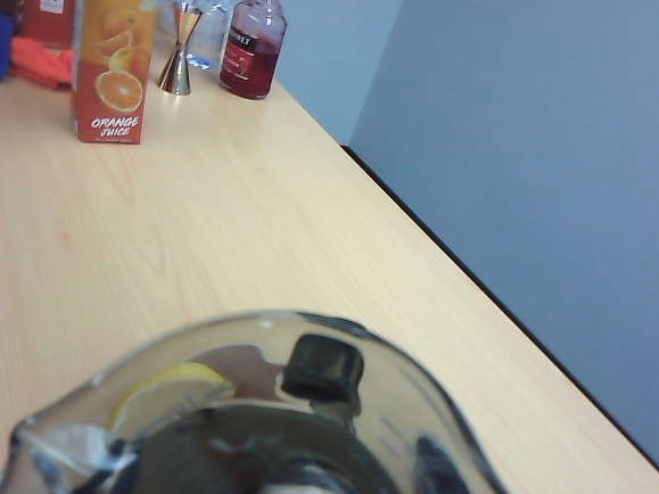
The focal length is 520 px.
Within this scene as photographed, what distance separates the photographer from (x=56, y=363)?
0.38 metres

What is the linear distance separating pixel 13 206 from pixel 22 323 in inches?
5.98

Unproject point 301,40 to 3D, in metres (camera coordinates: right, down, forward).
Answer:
(-0.112, -0.816, 2.057)

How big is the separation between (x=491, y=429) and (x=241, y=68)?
66.9 centimetres

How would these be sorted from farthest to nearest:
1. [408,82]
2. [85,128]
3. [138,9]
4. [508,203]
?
[408,82], [508,203], [85,128], [138,9]

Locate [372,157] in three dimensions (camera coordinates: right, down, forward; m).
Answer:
(0.203, -0.420, 2.428)

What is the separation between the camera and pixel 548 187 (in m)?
1.67

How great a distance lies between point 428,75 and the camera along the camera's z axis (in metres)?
2.09

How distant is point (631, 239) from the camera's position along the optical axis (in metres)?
1.46

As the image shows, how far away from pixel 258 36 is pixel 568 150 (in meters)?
1.15

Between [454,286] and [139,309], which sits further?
[454,286]

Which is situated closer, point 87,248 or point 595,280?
point 87,248

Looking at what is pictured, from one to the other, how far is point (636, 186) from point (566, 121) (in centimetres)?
30.0

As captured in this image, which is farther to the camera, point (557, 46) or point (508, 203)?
point (508, 203)

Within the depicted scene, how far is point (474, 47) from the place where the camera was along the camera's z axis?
188.6cm

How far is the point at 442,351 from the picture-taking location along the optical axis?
539 mm

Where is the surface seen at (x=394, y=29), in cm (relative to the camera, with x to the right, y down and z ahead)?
(28.0, -94.0, 224.4)

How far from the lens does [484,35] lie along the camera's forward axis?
1.84 meters

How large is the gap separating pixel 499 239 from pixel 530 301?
0.24 meters

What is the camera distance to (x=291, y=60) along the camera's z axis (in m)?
2.10

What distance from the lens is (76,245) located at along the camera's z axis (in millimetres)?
486

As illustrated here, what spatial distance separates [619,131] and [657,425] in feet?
2.71

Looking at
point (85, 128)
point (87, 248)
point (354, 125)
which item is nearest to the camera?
point (87, 248)
